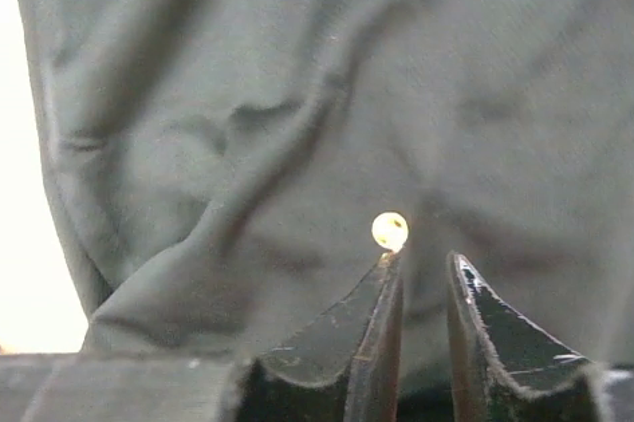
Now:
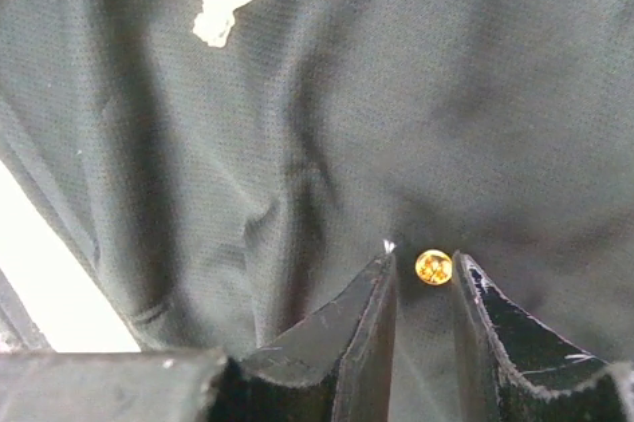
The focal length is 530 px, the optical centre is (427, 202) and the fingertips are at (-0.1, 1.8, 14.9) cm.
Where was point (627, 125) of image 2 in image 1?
[601, 187]
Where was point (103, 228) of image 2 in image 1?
[103, 34]
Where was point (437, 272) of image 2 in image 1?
[391, 236]
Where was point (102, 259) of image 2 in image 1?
[80, 63]
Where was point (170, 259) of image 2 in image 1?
[142, 101]
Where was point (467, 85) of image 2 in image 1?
[504, 95]
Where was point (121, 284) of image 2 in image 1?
[79, 97]
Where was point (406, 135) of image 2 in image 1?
[432, 108]
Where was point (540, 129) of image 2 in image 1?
[538, 158]
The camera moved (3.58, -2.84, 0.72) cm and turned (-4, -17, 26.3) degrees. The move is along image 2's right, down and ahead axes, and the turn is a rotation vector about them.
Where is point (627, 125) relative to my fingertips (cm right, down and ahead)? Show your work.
In image 1: (601, 187)
Lens distortion: small
Without the rotation = (601, 187) rotated by (4, 17, -26.3) degrees = (757, 18)
Disparity in x = 757 - 627 = 130 px
Pixels from centre = 757 - 427 = 330 px
Depth = (focal length × move right - pixels from centre × move ahead) / disparity = (530 × 3.58 - 330 × 0.72) / 130 = (1897.4 - 237.6) / 130 = 1659.8 / 130 = 12.8 cm
Right of the camera = (x - centre x) × depth / focal length = (627 - 427) × 12.8 / 530 = 4.8 cm
Down from the camera = (y - centre y) × depth / focal length = (125 - 202) × 12.8 / 530 = -1.9 cm
From the fingertips = (right, down, depth) - fingertips = (4.8, -1.9, 12.8) - (-0.1, 1.8, 14.9) = (4.9, -3.7, -2.1) cm
Between the fingers? no
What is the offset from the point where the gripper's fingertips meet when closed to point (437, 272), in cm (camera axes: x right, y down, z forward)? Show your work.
In image 1: (391, 236)
Lens distortion: small
Without the rotation = (391, 236) rotated by (4, 17, -26.3) degrees = (556, 177)
Disparity in x = 556 - 437 = 119 px
Pixels from centre = 556 - 427 = 129 px
Depth = (focal length × move right - pixels from centre × move ahead) / disparity = (530 × 3.58 - 129 × 0.72) / 119 = (1897.4 - 92.88) / 119 = 1804.52 / 119 = 15.2 cm
Right of the camera = (x - centre x) × depth / focal length = (437 - 427) × 15.2 / 530 = 0.3 cm
Down from the camera = (y - centre y) × depth / focal length = (272 - 202) × 15.2 / 530 = 2.0 cm
From the fingertips = (right, down, depth) - fingertips = (0.3, 2.0, 15.2) - (-0.1, 1.8, 14.9) = (0.4, 0.2, 0.3) cm
Between the fingers? yes
